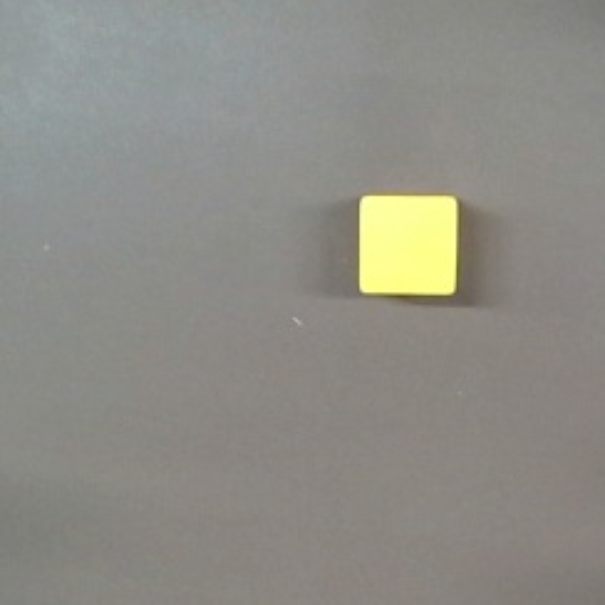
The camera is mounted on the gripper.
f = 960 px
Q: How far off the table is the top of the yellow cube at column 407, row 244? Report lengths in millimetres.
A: It reaches 46mm.
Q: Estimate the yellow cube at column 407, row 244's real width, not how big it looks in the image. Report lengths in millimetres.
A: About 49mm, judging by the image.
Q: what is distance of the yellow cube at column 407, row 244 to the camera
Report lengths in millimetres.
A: It's 488mm away.
